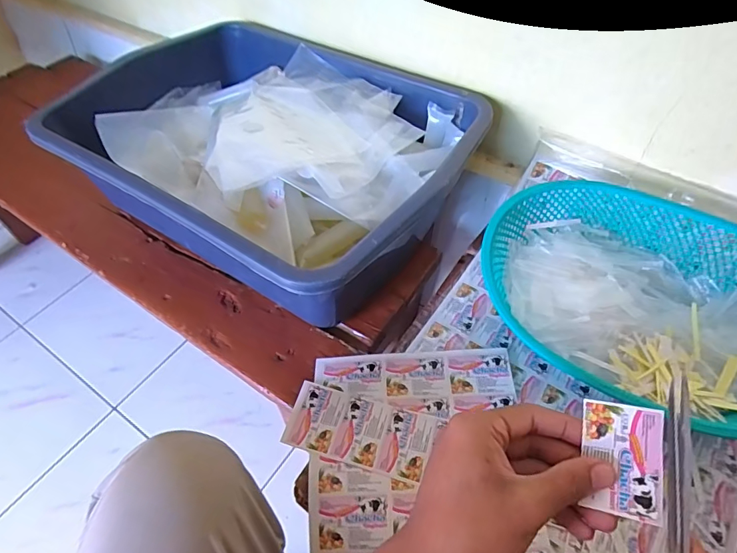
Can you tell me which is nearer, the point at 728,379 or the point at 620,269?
the point at 728,379

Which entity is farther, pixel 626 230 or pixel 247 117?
pixel 247 117

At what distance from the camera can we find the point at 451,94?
580 millimetres

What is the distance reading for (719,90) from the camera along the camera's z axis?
0.445 m

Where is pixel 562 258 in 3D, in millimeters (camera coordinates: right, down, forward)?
(201, -19, 468)

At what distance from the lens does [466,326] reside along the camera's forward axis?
20.31 inches

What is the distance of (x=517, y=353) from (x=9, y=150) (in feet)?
3.234

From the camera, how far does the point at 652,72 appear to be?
0.467m

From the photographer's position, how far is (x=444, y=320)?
52.0 cm

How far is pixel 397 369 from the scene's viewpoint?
0.484 meters

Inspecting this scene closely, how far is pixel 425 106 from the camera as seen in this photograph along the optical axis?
1.931 ft

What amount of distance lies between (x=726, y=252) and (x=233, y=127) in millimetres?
564

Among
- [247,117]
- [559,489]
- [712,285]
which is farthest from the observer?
[247,117]

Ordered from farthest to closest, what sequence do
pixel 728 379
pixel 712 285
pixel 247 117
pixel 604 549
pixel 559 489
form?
1. pixel 247 117
2. pixel 712 285
3. pixel 728 379
4. pixel 604 549
5. pixel 559 489

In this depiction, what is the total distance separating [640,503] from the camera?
267 mm

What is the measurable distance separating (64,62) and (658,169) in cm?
116.0

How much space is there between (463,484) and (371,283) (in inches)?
12.51

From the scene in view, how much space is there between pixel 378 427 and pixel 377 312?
0.468 feet

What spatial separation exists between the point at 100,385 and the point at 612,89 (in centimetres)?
91.2

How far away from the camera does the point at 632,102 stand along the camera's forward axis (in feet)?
1.620

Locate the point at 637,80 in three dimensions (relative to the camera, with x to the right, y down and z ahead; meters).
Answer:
(0.285, -0.208, 0.478)

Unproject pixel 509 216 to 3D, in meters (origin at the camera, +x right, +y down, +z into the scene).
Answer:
(0.151, -0.064, 0.483)
